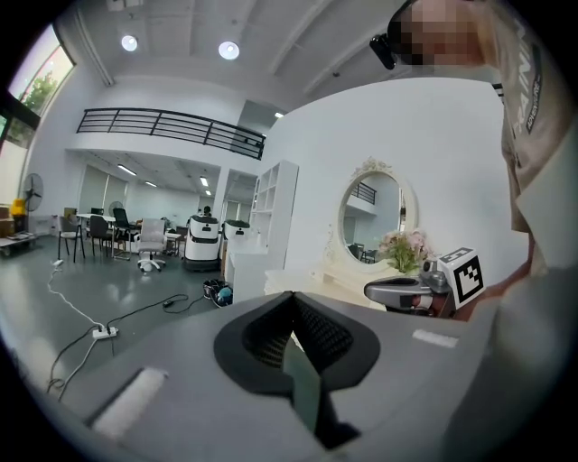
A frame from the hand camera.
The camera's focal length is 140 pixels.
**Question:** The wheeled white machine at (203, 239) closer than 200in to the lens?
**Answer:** Yes

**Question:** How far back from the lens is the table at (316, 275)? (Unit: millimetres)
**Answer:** 916mm

